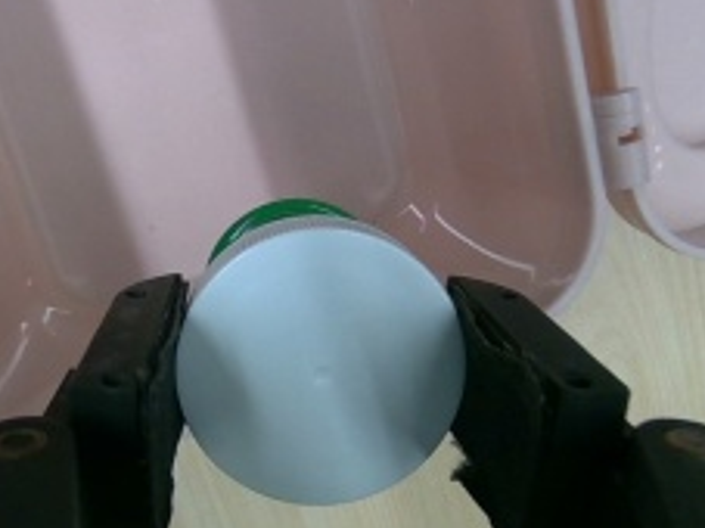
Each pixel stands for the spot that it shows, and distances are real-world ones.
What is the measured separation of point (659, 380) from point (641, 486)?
272 millimetres

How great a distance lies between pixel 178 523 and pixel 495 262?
7.44 inches

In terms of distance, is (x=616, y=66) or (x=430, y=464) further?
(x=430, y=464)

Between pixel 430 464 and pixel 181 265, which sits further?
pixel 430 464

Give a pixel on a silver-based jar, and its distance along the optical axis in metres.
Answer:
(318, 380), 0.087 metres

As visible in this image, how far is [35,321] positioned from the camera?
0.248 meters

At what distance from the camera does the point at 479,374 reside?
8.8cm

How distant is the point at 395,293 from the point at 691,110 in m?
0.132

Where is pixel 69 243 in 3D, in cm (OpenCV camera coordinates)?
(-10.8, -0.8, 24.5)

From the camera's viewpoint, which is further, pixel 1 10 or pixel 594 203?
pixel 1 10

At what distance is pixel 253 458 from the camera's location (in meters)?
0.089

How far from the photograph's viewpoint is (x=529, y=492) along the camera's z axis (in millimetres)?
76

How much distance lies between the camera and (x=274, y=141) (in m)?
0.254

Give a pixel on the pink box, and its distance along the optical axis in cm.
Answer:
(63, 113), 23.6 cm

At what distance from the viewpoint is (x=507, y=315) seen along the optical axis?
0.091 m

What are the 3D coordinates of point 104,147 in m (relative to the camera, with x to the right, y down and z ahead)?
(-0.092, -0.043, 0.242)

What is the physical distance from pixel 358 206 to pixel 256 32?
0.075 m

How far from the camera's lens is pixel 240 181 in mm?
254

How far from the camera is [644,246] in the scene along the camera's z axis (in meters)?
0.300
